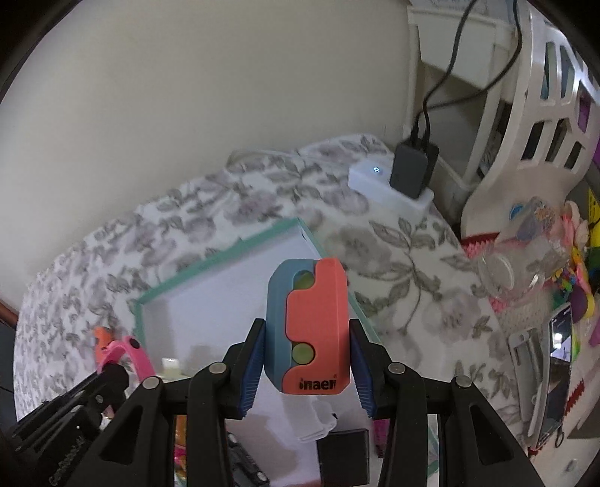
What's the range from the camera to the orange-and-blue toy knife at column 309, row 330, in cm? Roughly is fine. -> 11
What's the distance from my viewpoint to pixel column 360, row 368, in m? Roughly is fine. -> 0.09
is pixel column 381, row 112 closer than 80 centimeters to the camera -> yes
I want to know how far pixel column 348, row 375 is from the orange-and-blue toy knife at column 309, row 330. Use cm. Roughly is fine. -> 3
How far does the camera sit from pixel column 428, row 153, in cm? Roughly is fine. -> 20
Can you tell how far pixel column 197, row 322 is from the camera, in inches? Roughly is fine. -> 9
